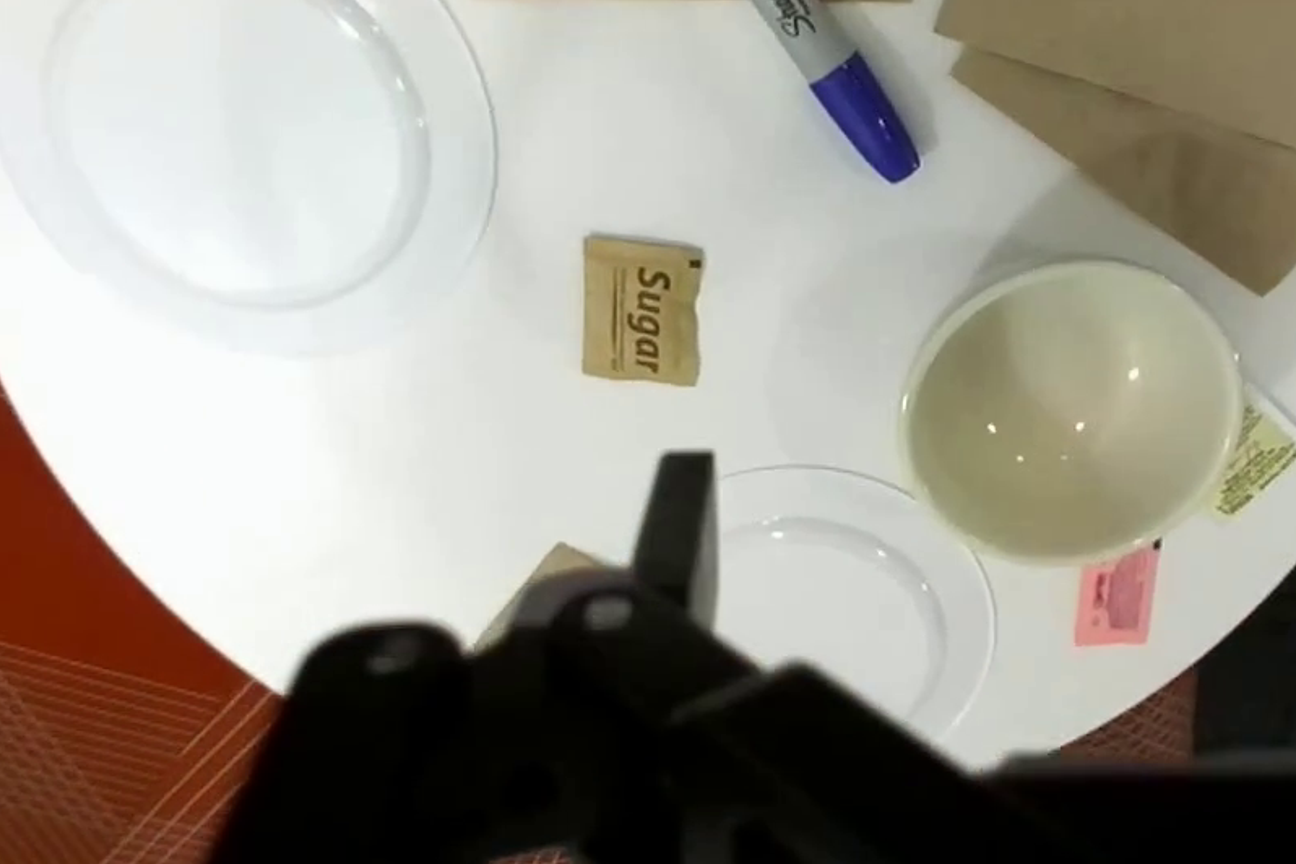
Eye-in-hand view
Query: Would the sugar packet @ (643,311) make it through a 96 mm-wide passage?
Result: yes
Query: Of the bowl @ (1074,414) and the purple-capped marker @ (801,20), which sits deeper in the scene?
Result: the bowl
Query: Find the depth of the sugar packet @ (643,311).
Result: 493 mm
